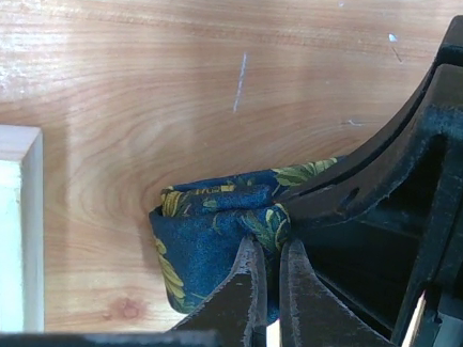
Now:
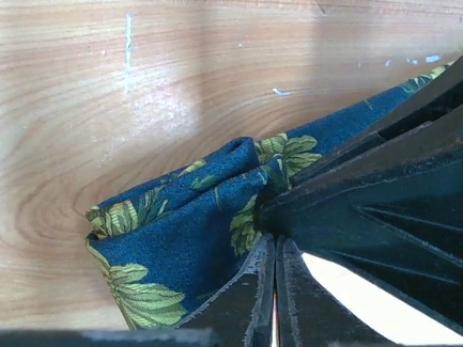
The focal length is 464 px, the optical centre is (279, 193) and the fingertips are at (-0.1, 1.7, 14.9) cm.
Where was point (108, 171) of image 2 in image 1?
[212, 170]
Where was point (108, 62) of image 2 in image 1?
[225, 88]
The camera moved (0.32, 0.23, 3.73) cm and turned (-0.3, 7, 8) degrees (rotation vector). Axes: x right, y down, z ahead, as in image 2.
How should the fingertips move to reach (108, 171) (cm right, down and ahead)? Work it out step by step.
Match in image 1: (212, 170)
Lens distortion: small
With the camera's turn undone = (212, 170) rotated by (0.3, -7, -8) degrees = (150, 181)
Disparity in x = 150 - 108 = 42 px
Pixels from centre = 150 - 279 = -129 px
Depth = (focal length × move right - pixels from centre × move ahead) / disparity = (464 × 0.32 - (-129) × 3.73) / 42 = (148.48 - (-481.17)) / 42 = 629.65 / 42 = 15.0 cm
Right of the camera = (x - centre x) × depth / focal length = (108 - 279) × 15.0 / 464 = -5.5 cm
Down from the camera = (y - centre y) × depth / focal length = (171 - 193) × 15.0 / 464 = -0.7 cm
From the fingertips = (right, down, depth) - fingertips = (-5.5, -0.7, 15.0) - (-0.1, 1.7, 14.9) = (-5.4, -2.4, 0.1) cm
If I closed now, would that point be between the fingertips? no
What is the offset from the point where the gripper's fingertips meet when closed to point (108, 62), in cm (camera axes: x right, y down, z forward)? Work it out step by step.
Match in image 1: (225, 88)
Lens distortion: small
With the camera's turn undone = (225, 88) rotated by (0.3, -7, -8) degrees = (152, 96)
Disparity in x = 152 - 108 = 44 px
Pixels from centre = 152 - 279 = -127 px
Depth = (focal length × move right - pixels from centre × move ahead) / disparity = (464 × 0.32 - (-127) × 3.73) / 44 = (148.48 - (-473.71)) / 44 = 622.19 / 44 = 14.1 cm
Right of the camera = (x - centre x) × depth / focal length = (108 - 279) × 14.1 / 464 = -5.2 cm
Down from the camera = (y - centre y) × depth / focal length = (62 - 193) × 14.1 / 464 = -4.0 cm
From the fingertips = (right, down, depth) - fingertips = (-5.2, -4.0, 14.1) - (-0.1, 1.7, 14.9) = (-5.1, -5.7, -0.8) cm
If I closed now, would that point be between the fingertips? no
